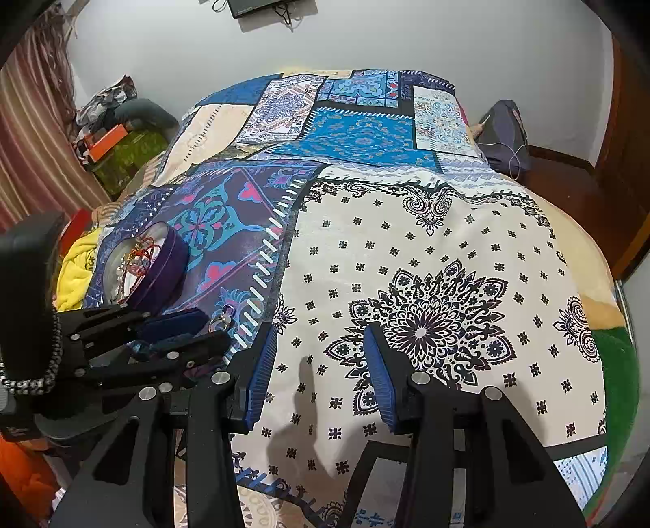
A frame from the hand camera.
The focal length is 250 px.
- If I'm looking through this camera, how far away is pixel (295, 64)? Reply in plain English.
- About 39.9 inches.
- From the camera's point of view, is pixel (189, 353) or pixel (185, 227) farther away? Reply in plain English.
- Pixel (185, 227) is further.
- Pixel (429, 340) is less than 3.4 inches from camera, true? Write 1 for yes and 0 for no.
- 0
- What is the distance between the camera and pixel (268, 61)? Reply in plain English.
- The depth is 39.7 inches.
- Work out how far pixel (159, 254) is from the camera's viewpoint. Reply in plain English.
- 7.2 inches, roughly.
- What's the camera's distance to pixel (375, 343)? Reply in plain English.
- About 4.0 inches.
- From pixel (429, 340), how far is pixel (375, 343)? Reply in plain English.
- Estimated: 1.6 inches.
